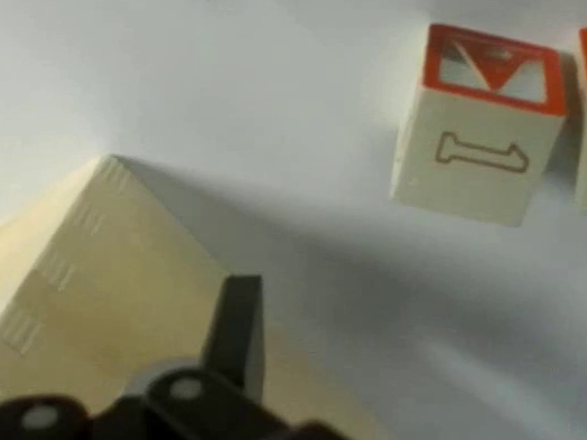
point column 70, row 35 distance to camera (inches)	8.0
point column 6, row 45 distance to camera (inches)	8.2
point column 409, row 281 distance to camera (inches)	9.3
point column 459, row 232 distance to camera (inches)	8.7
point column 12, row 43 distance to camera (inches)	8.2
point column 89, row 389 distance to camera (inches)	7.3
